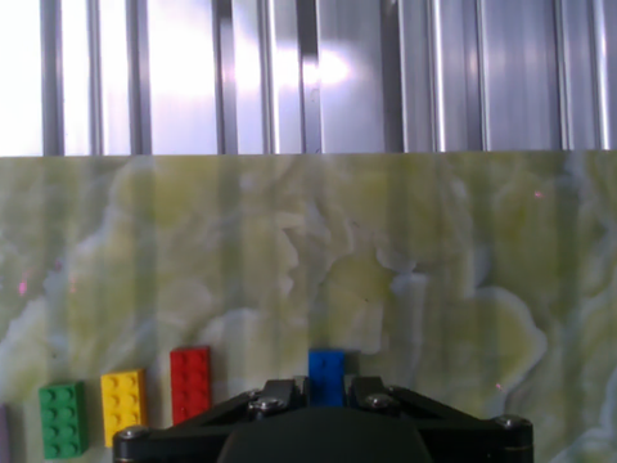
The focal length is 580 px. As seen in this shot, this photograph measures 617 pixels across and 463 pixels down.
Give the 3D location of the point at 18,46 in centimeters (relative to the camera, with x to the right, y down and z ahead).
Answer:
(-13.5, -8.6, 27.8)

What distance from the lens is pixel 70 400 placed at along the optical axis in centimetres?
26.4

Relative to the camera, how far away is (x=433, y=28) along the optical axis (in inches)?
10.95

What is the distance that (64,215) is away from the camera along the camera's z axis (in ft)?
0.900

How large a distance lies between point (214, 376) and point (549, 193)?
0.592ft

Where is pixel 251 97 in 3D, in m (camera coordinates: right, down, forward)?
(-0.027, -0.064, 0.277)

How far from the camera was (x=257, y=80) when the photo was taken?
0.278m

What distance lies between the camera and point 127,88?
0.277 m

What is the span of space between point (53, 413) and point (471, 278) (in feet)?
0.649

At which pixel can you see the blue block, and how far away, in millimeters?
(329, 368), 261 millimeters

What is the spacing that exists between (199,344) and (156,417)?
38mm

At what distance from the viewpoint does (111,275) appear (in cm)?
27.4

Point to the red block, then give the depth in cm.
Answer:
(190, 383), 26.3 cm

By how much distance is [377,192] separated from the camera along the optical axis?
0.900 ft

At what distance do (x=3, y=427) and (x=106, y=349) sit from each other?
5.5 cm

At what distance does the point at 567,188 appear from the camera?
0.898 feet
